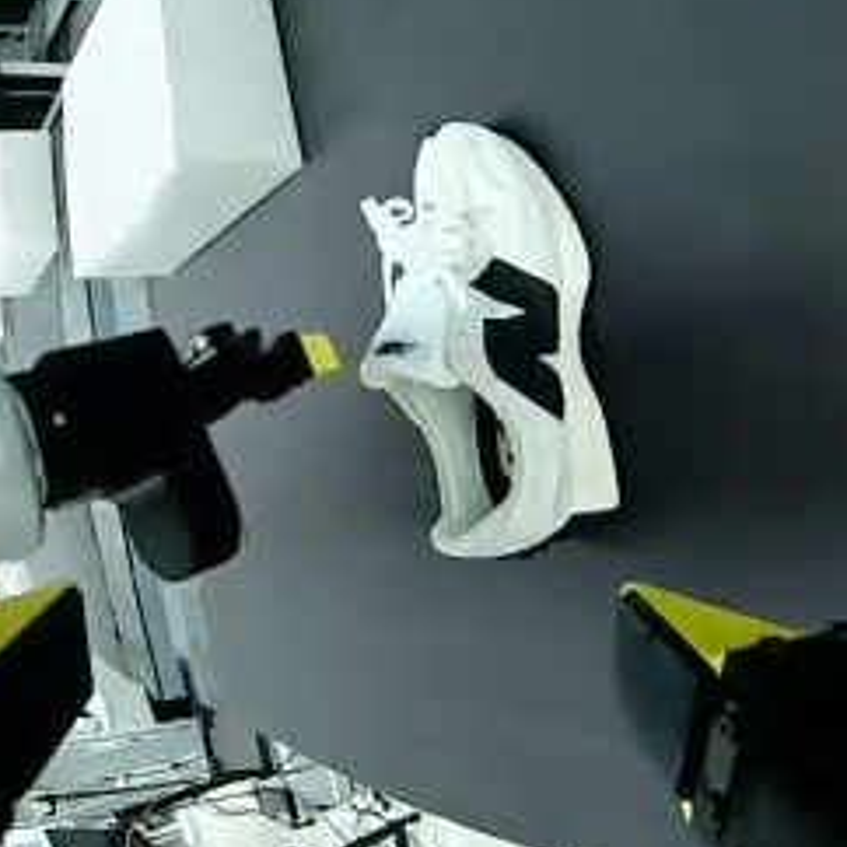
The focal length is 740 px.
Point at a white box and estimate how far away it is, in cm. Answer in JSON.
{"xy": [180, 134], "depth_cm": 64.7}
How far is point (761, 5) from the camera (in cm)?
34.2
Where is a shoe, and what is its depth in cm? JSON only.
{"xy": [484, 264], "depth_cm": 45.4}
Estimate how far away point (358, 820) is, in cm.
212.3
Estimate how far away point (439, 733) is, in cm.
61.6
